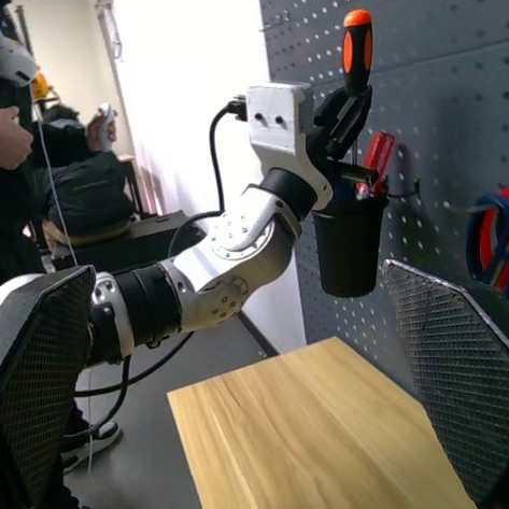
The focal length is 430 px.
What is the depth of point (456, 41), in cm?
34.9
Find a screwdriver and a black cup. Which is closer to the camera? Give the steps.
Screwdriver: pixel (358, 42), depth ~ 33.3 cm
Black cup: pixel (349, 225), depth ~ 42.4 cm
Compare the depths: 33.3 < 42.4
Closer: screwdriver
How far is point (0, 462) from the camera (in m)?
0.062
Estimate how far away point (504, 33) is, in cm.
31.0
